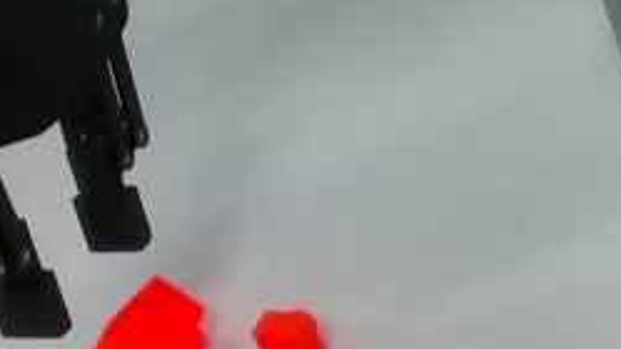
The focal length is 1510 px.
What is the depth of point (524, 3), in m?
0.55
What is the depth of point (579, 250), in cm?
42.9
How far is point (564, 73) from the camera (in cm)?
50.3
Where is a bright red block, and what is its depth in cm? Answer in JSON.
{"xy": [290, 342], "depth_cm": 41.9}
